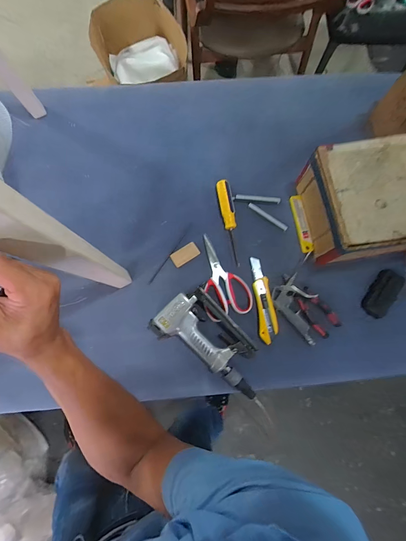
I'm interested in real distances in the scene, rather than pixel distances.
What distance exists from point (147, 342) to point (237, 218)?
336 mm

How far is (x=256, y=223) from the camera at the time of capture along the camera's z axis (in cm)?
63.0

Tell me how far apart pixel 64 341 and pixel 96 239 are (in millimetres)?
332

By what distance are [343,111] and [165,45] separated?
0.960 m

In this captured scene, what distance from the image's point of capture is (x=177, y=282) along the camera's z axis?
59.5 cm

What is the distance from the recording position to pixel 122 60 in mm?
1261

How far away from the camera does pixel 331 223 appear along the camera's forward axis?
52.2 cm

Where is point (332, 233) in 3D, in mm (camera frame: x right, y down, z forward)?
(249, -71, 522)

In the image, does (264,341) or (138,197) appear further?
(138,197)

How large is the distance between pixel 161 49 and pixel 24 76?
112.2 cm

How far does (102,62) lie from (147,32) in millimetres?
290

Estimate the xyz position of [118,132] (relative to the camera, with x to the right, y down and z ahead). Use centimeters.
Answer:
(-22.3, -36.4, 71.7)

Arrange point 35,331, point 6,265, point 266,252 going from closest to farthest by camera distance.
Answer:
point 6,265 → point 35,331 → point 266,252

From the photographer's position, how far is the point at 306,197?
2.009 feet

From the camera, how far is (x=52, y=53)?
5.800ft

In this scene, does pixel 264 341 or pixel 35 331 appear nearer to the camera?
pixel 35 331

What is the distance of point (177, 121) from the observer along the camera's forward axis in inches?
27.99

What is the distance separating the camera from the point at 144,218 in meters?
0.615

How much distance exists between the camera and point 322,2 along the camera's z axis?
3.316ft

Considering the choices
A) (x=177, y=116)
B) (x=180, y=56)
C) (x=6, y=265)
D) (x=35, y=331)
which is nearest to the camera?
(x=6, y=265)

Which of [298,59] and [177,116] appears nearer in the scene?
[177,116]

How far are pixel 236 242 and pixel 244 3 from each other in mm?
941

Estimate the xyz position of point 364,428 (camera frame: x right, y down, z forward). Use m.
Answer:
(0.699, 0.680, 1.176)
